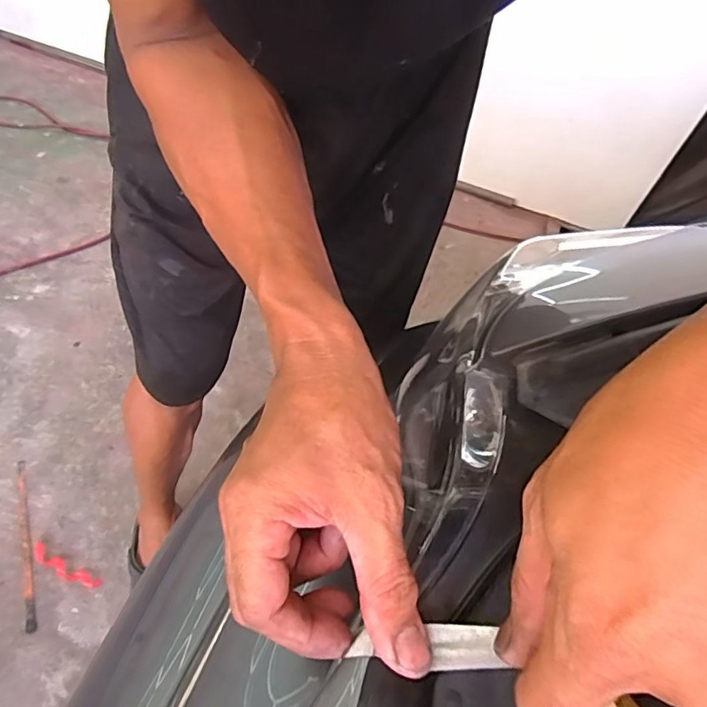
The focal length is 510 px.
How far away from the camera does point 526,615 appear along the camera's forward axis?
0.20m

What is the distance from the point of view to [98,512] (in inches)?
35.69

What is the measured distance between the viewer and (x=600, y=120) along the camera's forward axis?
1974 millimetres

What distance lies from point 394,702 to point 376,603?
3.5cm

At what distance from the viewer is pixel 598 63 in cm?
187.7

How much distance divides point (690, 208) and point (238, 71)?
2.17 meters

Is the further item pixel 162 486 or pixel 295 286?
pixel 162 486

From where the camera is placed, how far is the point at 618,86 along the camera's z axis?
74.94 inches

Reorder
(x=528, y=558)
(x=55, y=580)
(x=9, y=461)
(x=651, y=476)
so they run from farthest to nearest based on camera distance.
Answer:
1. (x=9, y=461)
2. (x=55, y=580)
3. (x=528, y=558)
4. (x=651, y=476)

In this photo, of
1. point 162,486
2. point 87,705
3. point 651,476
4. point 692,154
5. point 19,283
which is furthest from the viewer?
point 692,154

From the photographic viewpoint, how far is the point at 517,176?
2131 millimetres

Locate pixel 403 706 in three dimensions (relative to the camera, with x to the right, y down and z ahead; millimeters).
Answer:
(15, 137, 215)

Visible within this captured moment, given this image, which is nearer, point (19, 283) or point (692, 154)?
point (19, 283)

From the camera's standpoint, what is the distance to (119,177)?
425mm

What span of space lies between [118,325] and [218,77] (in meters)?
1.06

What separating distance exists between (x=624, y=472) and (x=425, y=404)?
0.19 meters

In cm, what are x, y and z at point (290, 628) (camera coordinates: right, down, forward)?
(-3.0, 11.6, 22.2)

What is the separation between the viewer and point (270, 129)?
0.28m

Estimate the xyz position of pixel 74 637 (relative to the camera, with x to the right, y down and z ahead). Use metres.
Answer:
(-0.454, 0.453, 0.772)

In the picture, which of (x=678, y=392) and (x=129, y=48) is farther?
(x=129, y=48)

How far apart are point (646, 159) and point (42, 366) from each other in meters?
2.10

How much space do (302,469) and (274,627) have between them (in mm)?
66

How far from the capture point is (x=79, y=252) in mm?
1334
